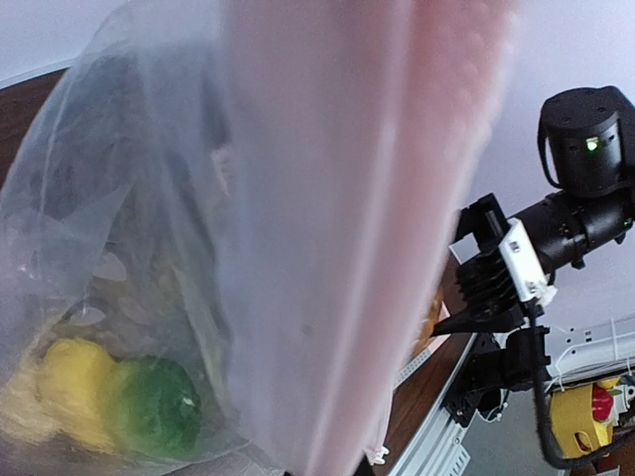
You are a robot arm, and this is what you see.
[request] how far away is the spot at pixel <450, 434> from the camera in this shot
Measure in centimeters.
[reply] 42.6 centimeters.
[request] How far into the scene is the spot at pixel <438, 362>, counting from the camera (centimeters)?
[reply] 47.6 centimeters.
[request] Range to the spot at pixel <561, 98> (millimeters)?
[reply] 176 millimeters.
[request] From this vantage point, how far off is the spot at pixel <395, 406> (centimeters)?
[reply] 40.3 centimeters.
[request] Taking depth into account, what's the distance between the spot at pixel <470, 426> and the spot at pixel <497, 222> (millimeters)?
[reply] 403 millimeters.
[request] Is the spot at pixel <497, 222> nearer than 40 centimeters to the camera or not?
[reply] Yes.
